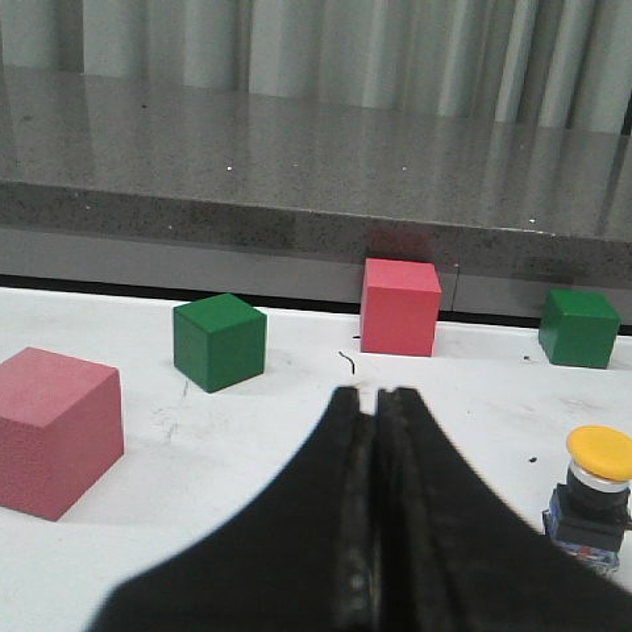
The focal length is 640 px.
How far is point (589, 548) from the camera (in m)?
0.324
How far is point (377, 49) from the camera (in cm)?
110.0
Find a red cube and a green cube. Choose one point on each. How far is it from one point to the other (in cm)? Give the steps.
Red cube: pixel (400, 296), depth ≈ 50.7 cm
Green cube: pixel (219, 329), depth ≈ 44.0 cm
Offset in the image plane ≈ 12.7 cm
Depth offset = 50.7 - 44.0 = 6.7 cm
Straight-line distance = √(offset in the image plane² + depth offset²) = √(12.7² + 6.7²) = 14.4 cm
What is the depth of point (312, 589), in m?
0.059
